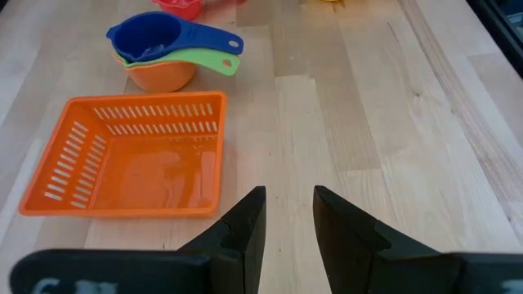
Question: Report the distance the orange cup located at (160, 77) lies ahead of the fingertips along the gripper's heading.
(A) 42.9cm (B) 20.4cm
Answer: (B)

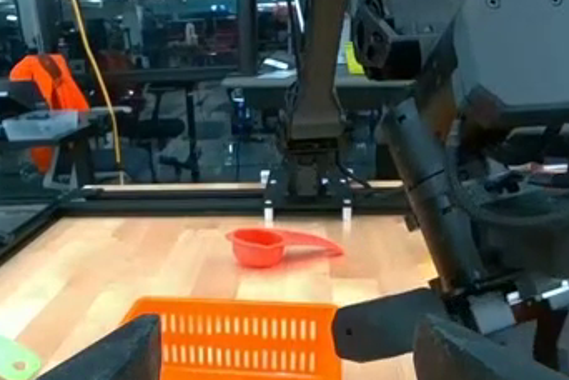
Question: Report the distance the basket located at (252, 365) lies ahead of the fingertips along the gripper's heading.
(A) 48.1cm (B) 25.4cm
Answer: (B)

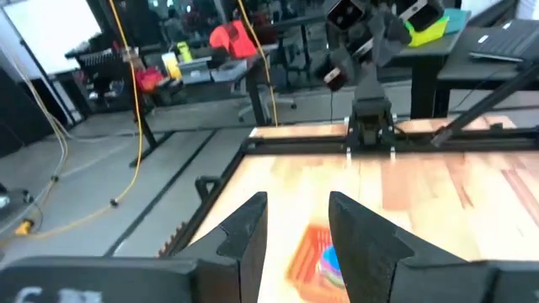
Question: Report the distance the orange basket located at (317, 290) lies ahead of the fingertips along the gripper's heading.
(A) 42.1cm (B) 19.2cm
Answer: (B)

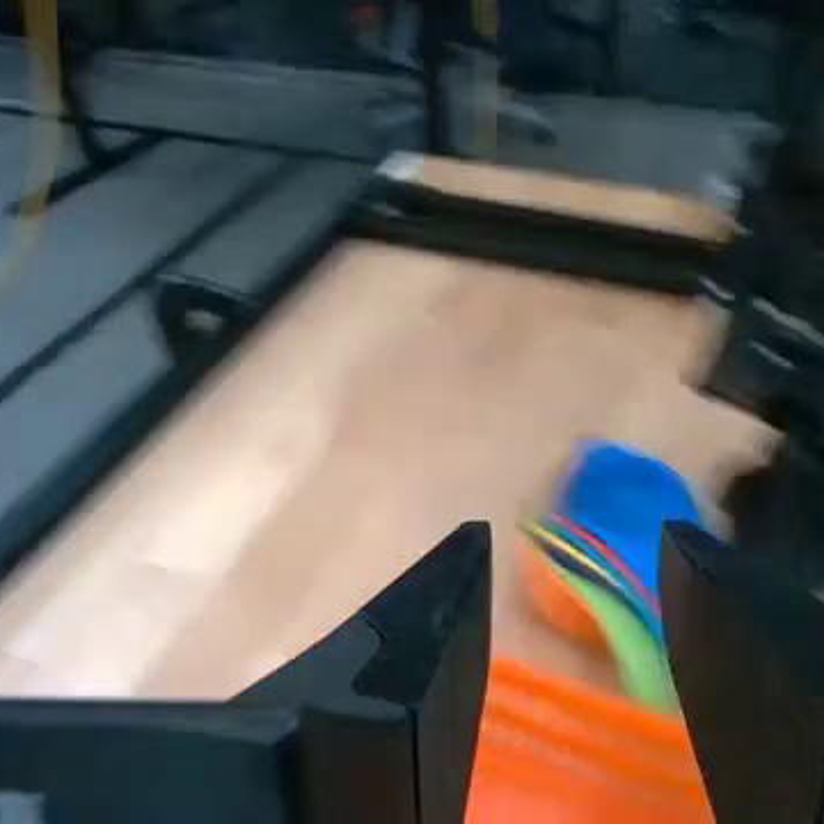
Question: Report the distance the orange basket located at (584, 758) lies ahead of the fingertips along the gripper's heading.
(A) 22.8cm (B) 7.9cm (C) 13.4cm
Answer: (C)

